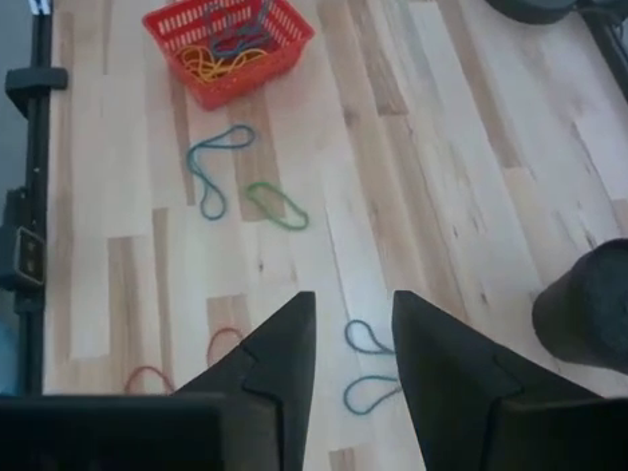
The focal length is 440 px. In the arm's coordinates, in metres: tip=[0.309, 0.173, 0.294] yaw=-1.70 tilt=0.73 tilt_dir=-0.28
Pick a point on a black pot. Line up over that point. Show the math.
Black pot: at (593, 331)
Going straight down, the gripper lands at: (280, 373)
Error right in the image ≈ 0.257 m
Error up in the image ≈ 0.031 m
Image right, in the arm's axes = (cos(yaw), sin(yaw)) = (cos(-1.70), sin(-1.70)) = (-0.129, -0.992)
Image up, in the arm's axes = (-sin(yaw), cos(yaw)) = (0.992, -0.129)
Move = error right × image right + error up × image up = 0.257 × (-0.129, -0.992) + 0.031 × (0.992, -0.129) = (-0.002, -0.259) m
Target = tip + move = (0.309, 0.173) + (-0.002, -0.259) = (0.307, -0.086) m
Length of the move = √((-0.002)² + (-0.259)²) = 0.259 m
Lined up before moving (within 0.02 m)? 0.259 ≥ 0.02, so no
